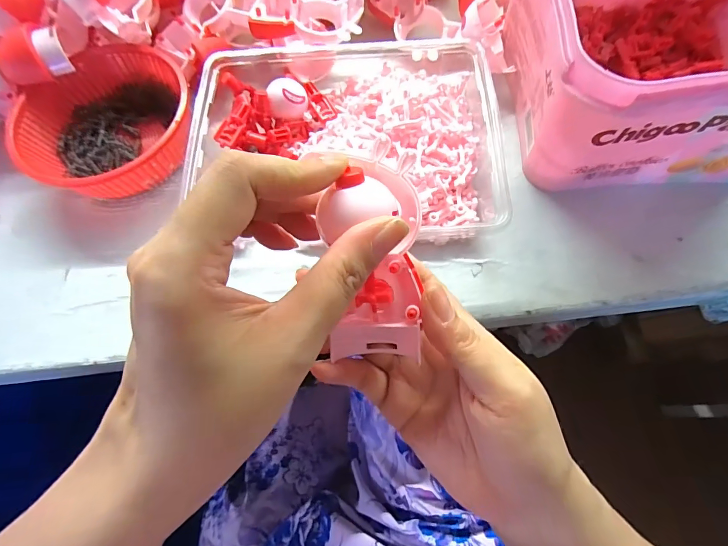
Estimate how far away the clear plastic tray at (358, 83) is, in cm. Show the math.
Endpoints: (187, 141), (502, 141)
Actual span ~ 24.8 cm
Apparent span = 502 - 187 = 315 px
Focal length ~ 390 px
Depth = focal length * actual span / apparent span = 390 * 24.8 / 315 = 30.7 cm
